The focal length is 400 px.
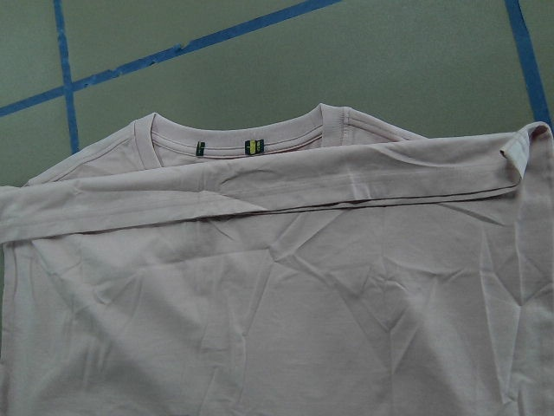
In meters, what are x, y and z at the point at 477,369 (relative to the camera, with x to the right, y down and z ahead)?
(0.138, 0.113, 0.276)

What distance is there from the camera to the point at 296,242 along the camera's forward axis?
31.9 centimetres

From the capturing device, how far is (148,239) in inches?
13.85

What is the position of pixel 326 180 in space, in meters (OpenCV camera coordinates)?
(0.038, -0.020, 0.315)

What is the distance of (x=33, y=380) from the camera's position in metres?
0.375

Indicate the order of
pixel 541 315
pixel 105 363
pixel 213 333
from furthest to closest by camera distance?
pixel 105 363, pixel 213 333, pixel 541 315

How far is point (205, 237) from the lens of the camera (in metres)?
0.340

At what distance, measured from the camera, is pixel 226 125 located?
344mm

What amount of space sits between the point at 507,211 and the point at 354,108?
0.133 meters

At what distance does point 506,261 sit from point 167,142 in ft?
0.934

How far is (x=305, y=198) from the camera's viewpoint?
32.0cm

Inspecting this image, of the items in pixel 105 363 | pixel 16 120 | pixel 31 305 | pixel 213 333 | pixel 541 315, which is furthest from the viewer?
pixel 16 120

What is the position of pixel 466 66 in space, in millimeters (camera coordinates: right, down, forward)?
(138, -103, 294)

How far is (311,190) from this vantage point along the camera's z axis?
318 millimetres

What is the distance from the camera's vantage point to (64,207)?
382 millimetres

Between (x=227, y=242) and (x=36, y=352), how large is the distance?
0.218 m

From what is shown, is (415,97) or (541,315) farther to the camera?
(415,97)

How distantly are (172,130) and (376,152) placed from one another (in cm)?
17.8

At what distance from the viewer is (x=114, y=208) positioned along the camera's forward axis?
366 mm

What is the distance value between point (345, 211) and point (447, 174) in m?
0.078

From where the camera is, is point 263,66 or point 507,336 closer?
point 507,336

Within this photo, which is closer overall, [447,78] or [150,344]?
[447,78]

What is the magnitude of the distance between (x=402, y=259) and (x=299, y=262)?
3.10 inches
